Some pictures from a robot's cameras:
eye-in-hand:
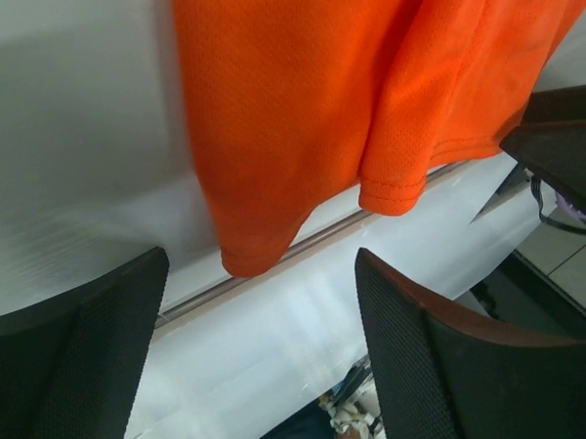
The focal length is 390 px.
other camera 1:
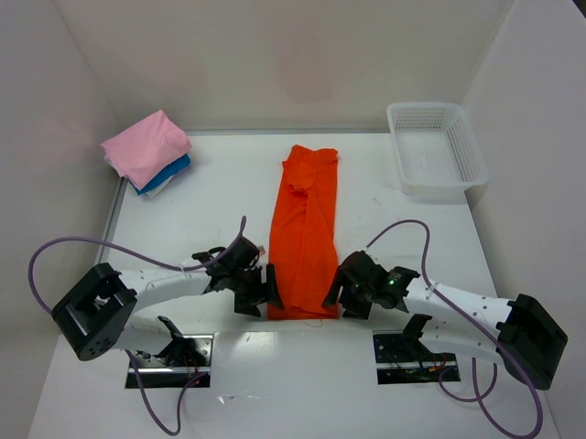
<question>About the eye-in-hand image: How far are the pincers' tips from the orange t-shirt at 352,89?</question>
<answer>69mm</answer>
